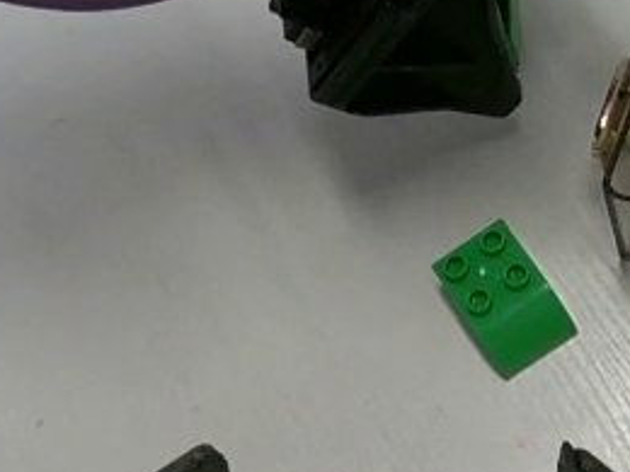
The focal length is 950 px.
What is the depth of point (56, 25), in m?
0.458
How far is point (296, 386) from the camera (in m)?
0.373
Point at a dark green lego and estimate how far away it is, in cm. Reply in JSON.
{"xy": [505, 301], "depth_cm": 34.0}
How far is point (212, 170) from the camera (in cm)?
41.0
